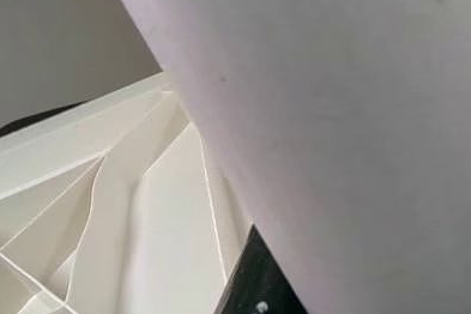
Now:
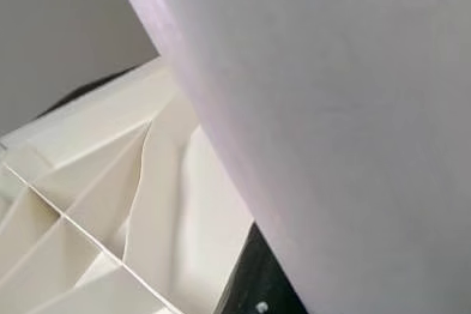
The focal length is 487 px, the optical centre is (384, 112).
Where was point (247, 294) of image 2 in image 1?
on the gripper
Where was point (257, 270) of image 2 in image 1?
on the gripper
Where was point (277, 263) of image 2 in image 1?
on the gripper
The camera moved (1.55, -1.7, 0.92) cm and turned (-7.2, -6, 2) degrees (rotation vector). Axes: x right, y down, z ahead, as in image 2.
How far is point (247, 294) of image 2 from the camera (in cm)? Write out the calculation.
In image 1: it moves with the camera, so can't triangulate
Depth ≈ 6.0 cm
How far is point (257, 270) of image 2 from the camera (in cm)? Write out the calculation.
In image 1: it moves with the camera, so can't triangulate
Depth ≈ 6.2 cm
